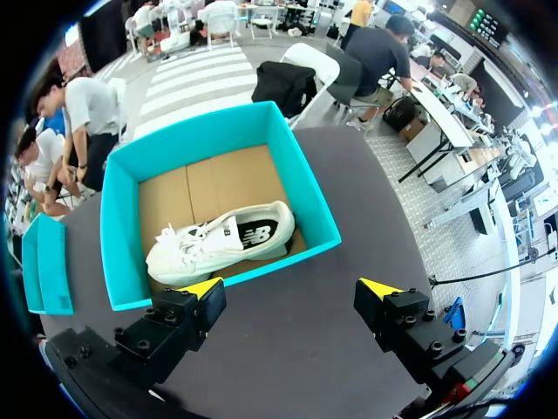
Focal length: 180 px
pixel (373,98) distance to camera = 1106 mm.
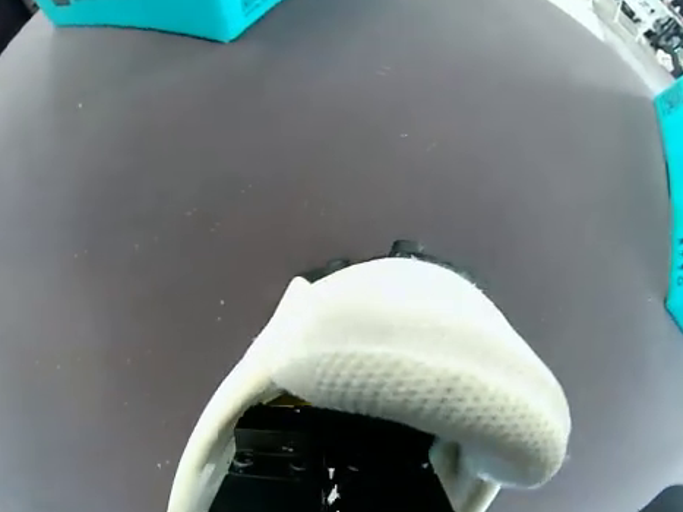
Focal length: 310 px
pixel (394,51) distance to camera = 173 mm.
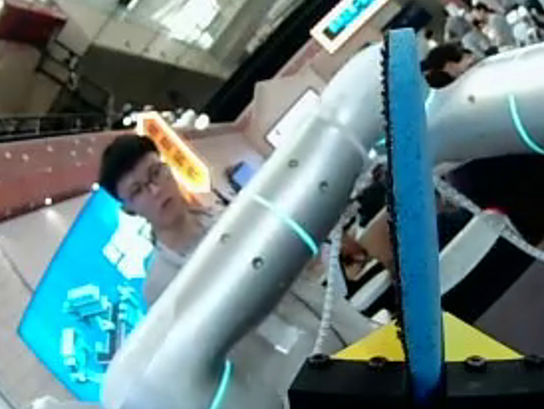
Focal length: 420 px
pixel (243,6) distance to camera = 7121 mm.
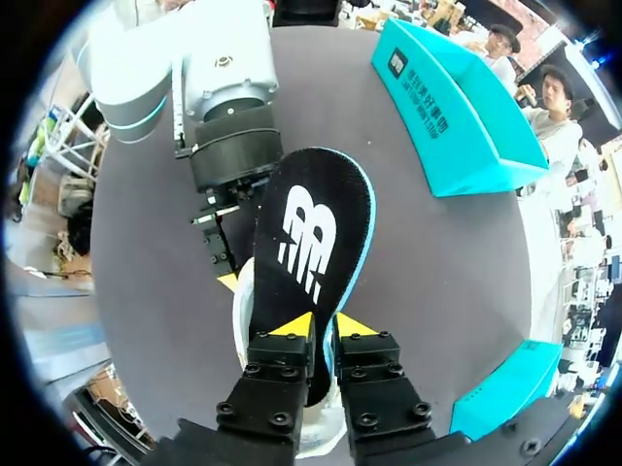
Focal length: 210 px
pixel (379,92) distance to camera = 319 mm.
